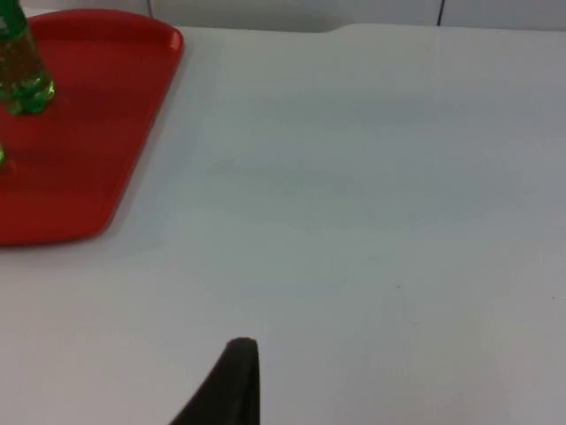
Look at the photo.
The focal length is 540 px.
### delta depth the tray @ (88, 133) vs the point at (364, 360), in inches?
Approximately 7.3 inches.

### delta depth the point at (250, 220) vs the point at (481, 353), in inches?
Approximately 3.8 inches.

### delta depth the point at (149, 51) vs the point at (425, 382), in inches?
Approximately 11.7 inches.

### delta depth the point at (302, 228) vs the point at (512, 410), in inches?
Approximately 4.6 inches.

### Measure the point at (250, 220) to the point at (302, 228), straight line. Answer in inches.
2.0 inches

